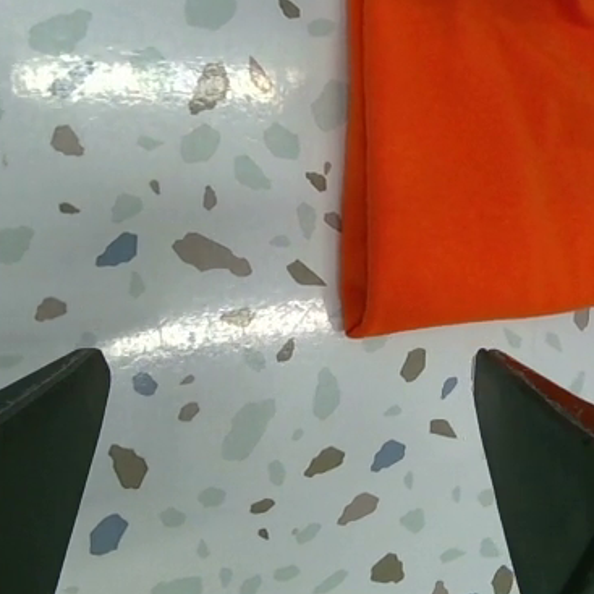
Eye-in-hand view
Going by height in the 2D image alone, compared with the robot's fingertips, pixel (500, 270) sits higher.
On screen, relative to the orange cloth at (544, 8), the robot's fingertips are lower.
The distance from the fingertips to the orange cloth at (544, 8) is 8.0 in.
